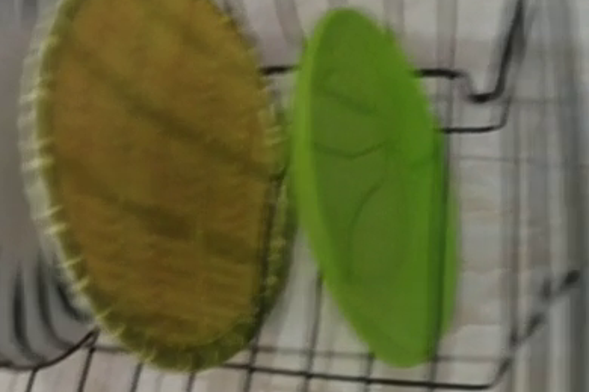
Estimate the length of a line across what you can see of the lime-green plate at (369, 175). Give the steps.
Actual span ≈ 14.6 cm
Edges: (336, 9), (408, 365)
Apparent span = √((408 − 336)² + (365 − 9)²) = 363 px
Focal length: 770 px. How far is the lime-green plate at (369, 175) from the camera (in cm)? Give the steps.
Depth = focal length × actual span / apparent span = 770 × 14.6 / 363 = 31.0 cm
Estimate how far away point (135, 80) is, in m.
0.318
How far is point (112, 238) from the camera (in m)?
0.297
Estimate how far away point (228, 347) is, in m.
0.337
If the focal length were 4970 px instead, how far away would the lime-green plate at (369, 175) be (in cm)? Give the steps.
Depth = focal length × actual span / apparent span = 4970 × 14.6 / 363 = 199.9 cm
